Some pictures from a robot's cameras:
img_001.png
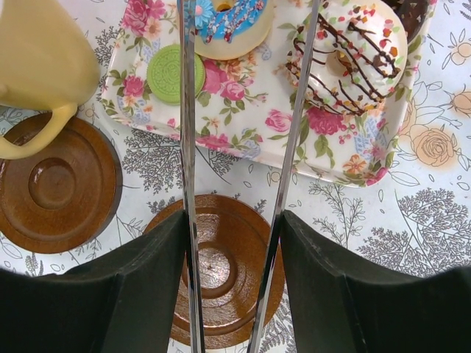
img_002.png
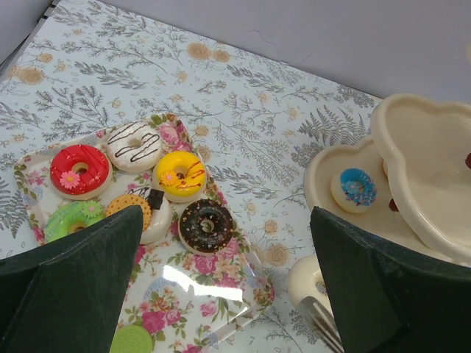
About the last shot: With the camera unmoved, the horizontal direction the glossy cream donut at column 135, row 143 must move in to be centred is right.
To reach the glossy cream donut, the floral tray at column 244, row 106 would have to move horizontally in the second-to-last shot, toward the right.
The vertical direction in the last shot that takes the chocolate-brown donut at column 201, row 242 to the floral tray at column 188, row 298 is down.
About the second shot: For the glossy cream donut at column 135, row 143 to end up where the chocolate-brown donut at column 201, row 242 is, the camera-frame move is 87 mm right, 118 mm down and 26 mm back.
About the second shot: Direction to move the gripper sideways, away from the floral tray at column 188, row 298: right.
